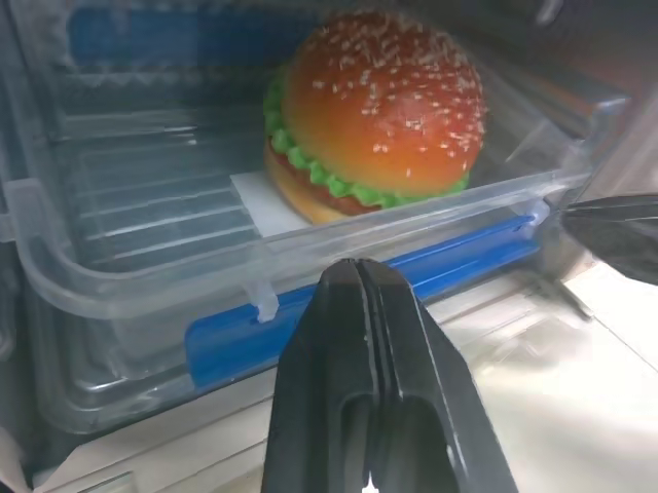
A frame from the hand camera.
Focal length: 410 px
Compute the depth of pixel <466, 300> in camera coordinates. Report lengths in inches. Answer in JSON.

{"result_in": 8.3}

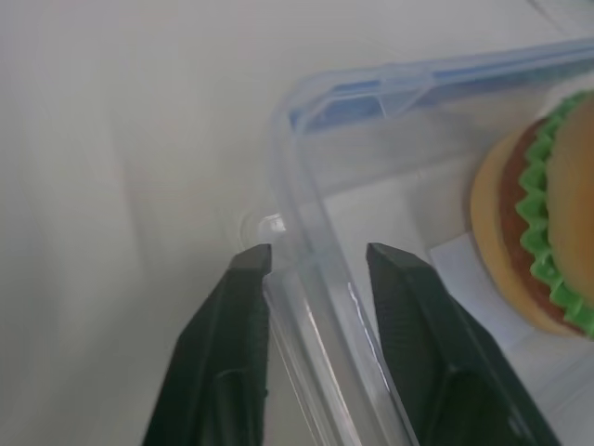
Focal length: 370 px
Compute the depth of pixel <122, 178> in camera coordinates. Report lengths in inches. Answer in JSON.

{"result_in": 4.5}

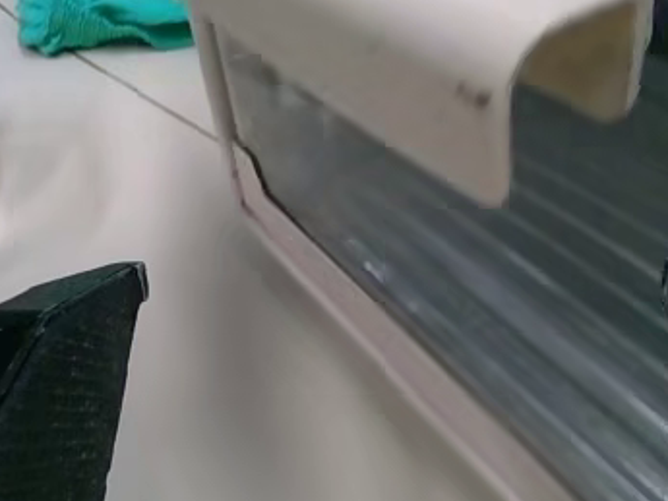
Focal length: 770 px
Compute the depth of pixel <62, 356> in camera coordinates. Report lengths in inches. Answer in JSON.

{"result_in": 3.1}

